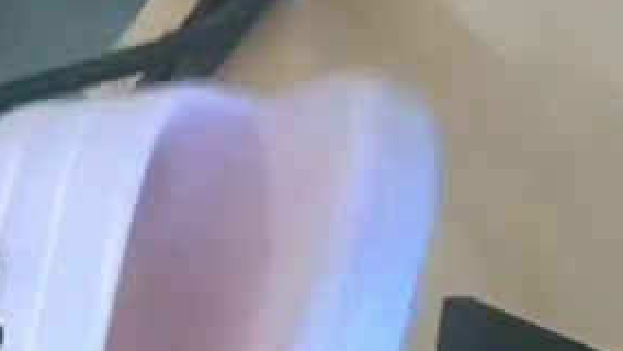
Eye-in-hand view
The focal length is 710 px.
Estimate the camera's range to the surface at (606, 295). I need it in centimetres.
43.0 cm
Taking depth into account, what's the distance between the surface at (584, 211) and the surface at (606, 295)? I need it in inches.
2.0 in
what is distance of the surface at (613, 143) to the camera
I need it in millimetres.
453 mm
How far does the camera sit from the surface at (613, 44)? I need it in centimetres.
47.1 cm
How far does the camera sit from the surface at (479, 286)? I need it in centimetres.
48.0 cm
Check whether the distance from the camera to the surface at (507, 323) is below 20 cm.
Yes
